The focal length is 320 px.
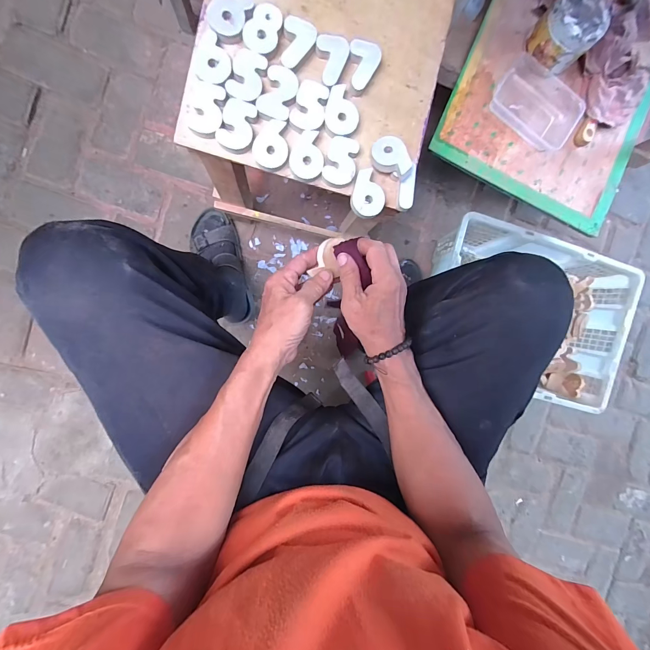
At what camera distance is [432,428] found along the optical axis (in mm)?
359

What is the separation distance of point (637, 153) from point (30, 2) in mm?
1385

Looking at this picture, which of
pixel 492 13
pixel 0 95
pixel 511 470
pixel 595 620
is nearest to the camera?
pixel 595 620

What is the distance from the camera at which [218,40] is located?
40.9cm

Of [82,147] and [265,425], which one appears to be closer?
[265,425]

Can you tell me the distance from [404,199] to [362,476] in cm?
37.4

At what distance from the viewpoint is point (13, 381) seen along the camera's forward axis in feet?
2.515

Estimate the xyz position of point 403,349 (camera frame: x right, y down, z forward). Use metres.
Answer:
(0.089, 0.028, 0.364)

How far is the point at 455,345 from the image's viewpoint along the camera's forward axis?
0.380 m

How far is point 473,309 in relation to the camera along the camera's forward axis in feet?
1.224

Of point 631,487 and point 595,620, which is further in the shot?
point 631,487

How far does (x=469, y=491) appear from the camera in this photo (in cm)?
34.1

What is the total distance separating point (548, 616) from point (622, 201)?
1.180 m

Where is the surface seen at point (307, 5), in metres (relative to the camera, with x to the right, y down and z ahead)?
(-0.024, -0.434, 0.434)

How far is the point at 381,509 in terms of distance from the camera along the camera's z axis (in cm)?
33.3

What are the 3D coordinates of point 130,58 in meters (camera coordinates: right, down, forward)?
(-0.452, -0.621, 0.746)

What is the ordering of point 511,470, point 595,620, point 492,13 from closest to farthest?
point 595,620, point 492,13, point 511,470

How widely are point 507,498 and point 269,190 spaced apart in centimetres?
110.0

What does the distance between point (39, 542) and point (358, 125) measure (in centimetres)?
116.1

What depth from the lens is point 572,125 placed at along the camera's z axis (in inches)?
25.09

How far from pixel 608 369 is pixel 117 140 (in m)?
1.303

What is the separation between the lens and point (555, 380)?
85.3cm

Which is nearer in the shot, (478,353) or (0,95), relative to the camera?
(478,353)
